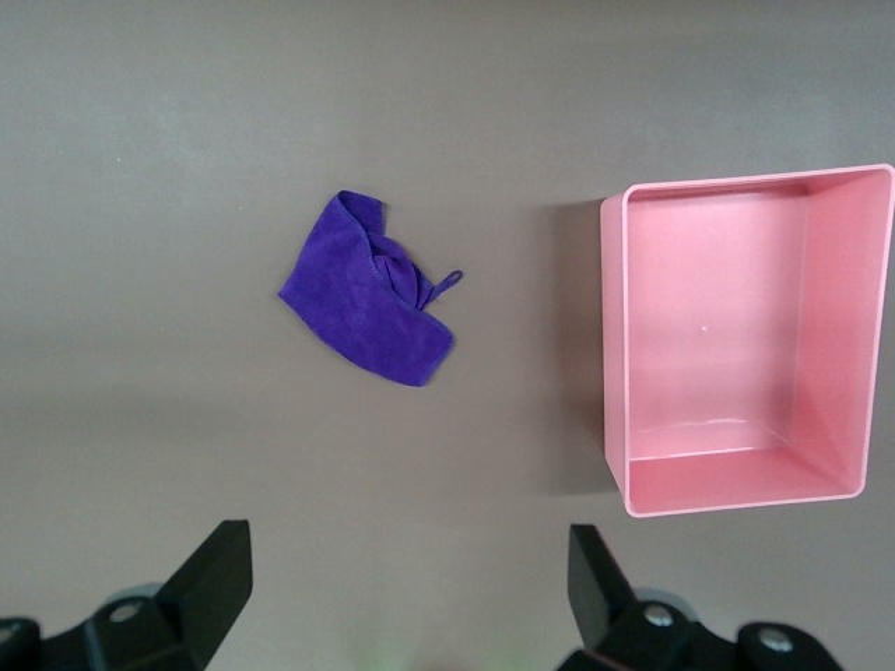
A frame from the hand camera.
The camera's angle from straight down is 13°.
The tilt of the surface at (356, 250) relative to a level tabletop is 19°.
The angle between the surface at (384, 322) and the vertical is 81°.
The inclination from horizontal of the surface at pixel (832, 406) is 89°.
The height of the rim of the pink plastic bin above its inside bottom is 0.096 meters.
